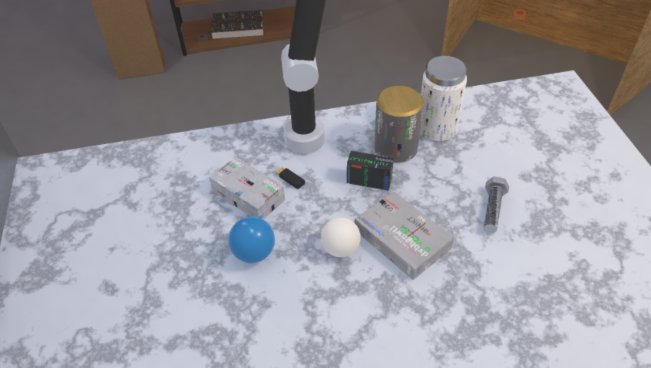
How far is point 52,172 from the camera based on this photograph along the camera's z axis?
0.998m

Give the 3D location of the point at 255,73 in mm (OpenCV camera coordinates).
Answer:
(-299, -473, 2535)

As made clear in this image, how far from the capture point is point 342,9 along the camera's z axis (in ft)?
9.349

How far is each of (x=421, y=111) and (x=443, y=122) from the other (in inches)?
2.96

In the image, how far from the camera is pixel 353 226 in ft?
2.762

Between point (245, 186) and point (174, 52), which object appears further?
point (174, 52)

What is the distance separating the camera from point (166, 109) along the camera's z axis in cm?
239.2

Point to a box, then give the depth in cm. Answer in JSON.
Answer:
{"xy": [369, 170], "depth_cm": 92.8}

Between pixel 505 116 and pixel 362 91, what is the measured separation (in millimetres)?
1406

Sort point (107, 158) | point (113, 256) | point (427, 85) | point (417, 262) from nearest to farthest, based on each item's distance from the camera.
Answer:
point (417, 262) → point (113, 256) → point (427, 85) → point (107, 158)

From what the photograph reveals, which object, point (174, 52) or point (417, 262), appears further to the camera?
point (174, 52)

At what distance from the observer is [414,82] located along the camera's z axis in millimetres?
2466

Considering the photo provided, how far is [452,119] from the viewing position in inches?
38.85

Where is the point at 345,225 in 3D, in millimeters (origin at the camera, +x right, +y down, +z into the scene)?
(27, 59, 836)

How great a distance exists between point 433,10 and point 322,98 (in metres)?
0.821

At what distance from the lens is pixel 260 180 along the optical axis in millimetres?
927

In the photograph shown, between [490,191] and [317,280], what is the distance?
0.305 meters

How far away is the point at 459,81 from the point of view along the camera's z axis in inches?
36.70
